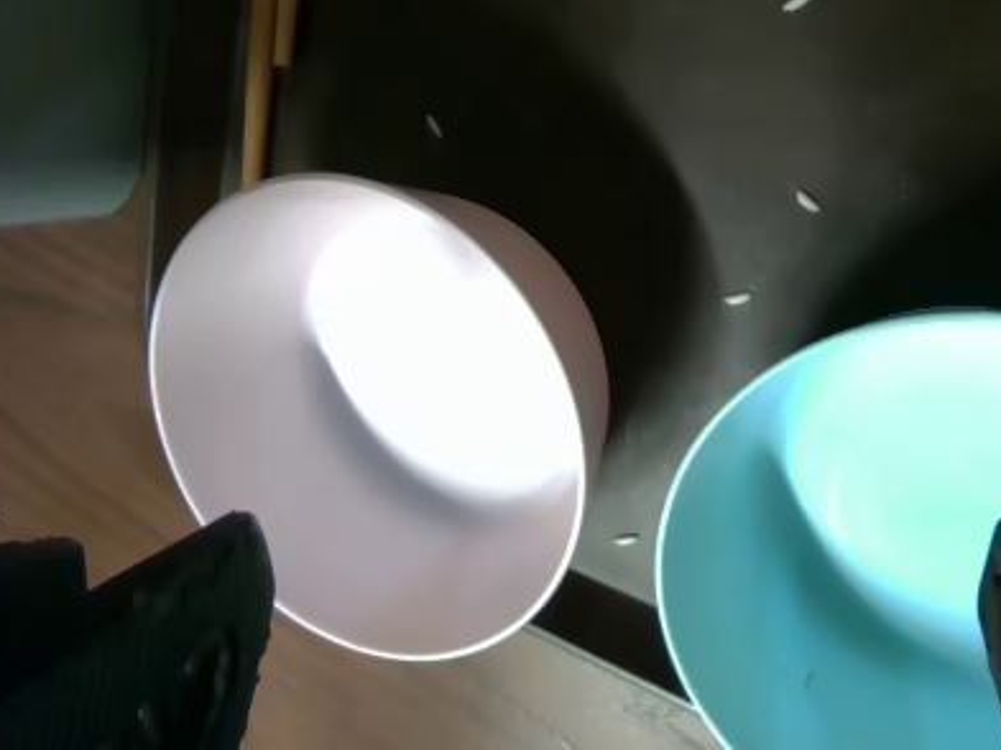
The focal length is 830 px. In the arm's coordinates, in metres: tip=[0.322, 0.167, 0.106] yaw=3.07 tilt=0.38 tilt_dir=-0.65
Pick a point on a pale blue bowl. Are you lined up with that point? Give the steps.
Pale blue bowl: at (943, 422)
Spot straight below the gripper: (735, 389)
Offset right in the image ≈ 0.040 m
Offset up in the image ≈ -0.016 m
Image right, in the arm's axes = (cos(yaw), sin(yaw)) = (cos(3.07), sin(3.07)) = (-0.997, 0.072)
Image up, in the arm's axes = (-sin(yaw), cos(yaw)) = (-0.072, -0.997)
Move = offset right × image right + offset up × image up = 0.040 × (-0.997, 0.072) + (-0.016) × (-0.072, -0.997) = (-0.039, 0.019) m
Goal = tip + move = (0.322, 0.167) + (-0.039, 0.019) = (0.283, 0.186) m
Distance to move = √((-0.039)² + 0.019²) = 0.043 m
Lined up (within 0.02 m)? 0.043 ≥ 0.02, so no
